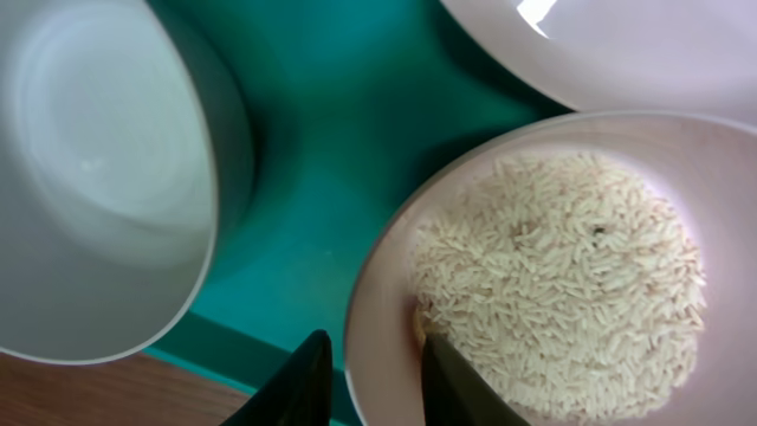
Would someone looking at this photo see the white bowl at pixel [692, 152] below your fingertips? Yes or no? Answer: No.
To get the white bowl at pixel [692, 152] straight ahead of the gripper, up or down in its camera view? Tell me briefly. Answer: Go up.
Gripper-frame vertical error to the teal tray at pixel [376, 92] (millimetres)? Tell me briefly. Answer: Offset is 54 mm up.
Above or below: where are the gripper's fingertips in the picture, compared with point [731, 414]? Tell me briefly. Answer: The gripper's fingertips appear above point [731, 414] in the picture.
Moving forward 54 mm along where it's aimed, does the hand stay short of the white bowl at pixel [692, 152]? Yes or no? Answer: No
